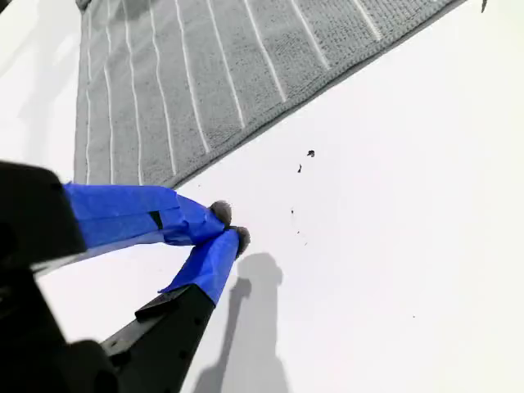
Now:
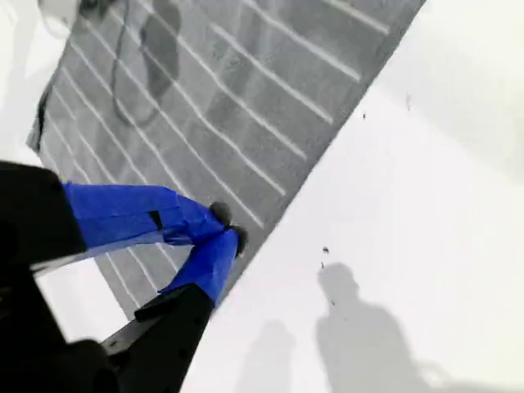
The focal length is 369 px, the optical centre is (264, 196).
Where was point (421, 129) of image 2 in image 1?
[484, 19]
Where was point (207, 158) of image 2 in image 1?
[223, 34]
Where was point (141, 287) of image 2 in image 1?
[100, 160]
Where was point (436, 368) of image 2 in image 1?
[379, 327]
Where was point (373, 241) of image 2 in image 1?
[367, 151]
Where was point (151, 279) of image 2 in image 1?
[113, 153]
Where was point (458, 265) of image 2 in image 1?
[464, 199]
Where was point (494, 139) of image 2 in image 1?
out of view
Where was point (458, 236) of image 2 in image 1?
[480, 161]
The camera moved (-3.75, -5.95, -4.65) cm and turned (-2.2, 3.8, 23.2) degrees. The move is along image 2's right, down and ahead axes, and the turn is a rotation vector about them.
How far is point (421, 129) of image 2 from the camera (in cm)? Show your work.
Match in image 1: (484, 19)
Lens distortion: small
Corrected for the turn = (484, 19) rotated by (2.2, -3.8, -23.2) degrees = (369, -61)
Shift in y = -61 - 129 = -190 px
Pixels from centre = -61 - 196 = -257 px
Depth = (focal length · move down - pixels from centre · move ahead) / shift = (369 · (-5.95) - (-257) · (-4.65)) / (-190) = (-2195.55 - 1195.05) / (-190) = -3390.6 / (-190) = 17.8 cm
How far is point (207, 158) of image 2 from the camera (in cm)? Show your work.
Match in image 1: (223, 34)
Lens distortion: small
Corrected for the turn = (223, 34) rotated by (2.2, -3.8, -23.2) degrees = (132, 50)
Shift in y = 50 - 158 = -108 px
Pixels from centre = 50 - 196 = -146 px
Depth = (focal length · move down - pixels from centre · move ahead) / shift = (369 · (-5.95) - (-146) · (-4.65)) / (-108) = (-2195.55 - 678.9) / (-108) = -2874.45 / (-108) = 26.6 cm
